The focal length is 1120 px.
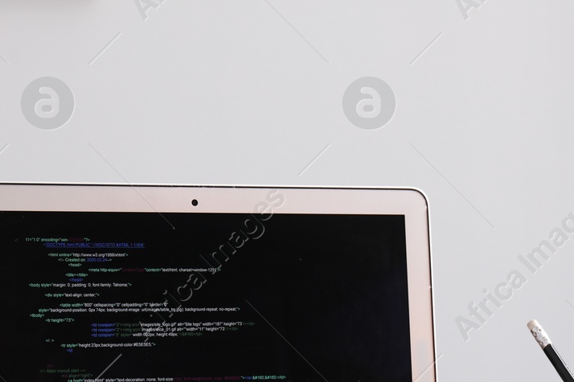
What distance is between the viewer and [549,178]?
2.00 meters

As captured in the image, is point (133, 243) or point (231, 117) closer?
point (133, 243)

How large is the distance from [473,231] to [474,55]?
0.99ft

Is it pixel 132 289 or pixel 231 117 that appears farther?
pixel 231 117

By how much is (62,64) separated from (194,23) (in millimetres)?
226

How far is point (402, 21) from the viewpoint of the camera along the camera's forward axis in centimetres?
194

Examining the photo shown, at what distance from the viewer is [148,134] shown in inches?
71.3

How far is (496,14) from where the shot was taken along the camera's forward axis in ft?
6.52

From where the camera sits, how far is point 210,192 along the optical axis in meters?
0.84

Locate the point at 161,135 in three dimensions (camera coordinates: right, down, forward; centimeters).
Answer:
(-20, -9, 182)

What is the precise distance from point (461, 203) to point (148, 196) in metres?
1.20

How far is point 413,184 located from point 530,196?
232 millimetres

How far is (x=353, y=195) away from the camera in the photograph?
2.87 feet

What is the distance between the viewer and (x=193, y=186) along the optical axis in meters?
0.83

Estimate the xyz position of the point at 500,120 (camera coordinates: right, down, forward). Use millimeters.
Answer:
(366, -120, 1980)

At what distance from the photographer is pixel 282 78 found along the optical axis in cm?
188

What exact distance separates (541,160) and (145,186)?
1300 mm

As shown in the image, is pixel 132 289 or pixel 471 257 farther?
pixel 471 257

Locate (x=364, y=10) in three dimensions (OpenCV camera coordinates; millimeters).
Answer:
(128, -301, 1920)

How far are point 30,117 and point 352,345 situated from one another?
1.04 metres

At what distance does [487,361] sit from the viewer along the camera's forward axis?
6.41ft
